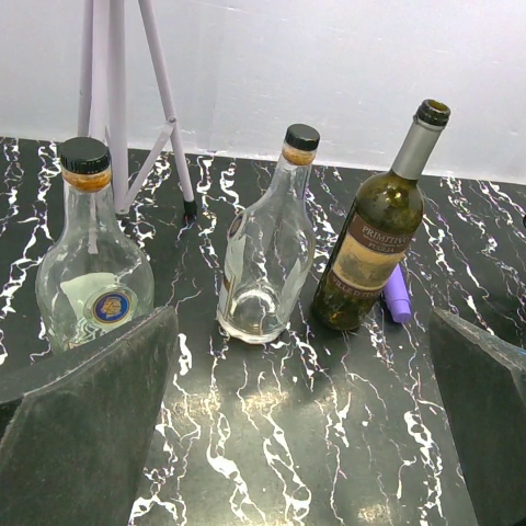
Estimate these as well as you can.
Input: Would the fingertips overshoot the black cap at (86,156) if the gripper advanced 330 millimeters? Answer yes or no.
Output: yes
Input: Quick one: is the black cap at (86,156) closer to the lens than the green wine bottle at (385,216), or farther?
Output: closer
Input: If the robot picked up the green wine bottle, would it need to carry it left or right to reach the black cap at (86,156)?
Output: left
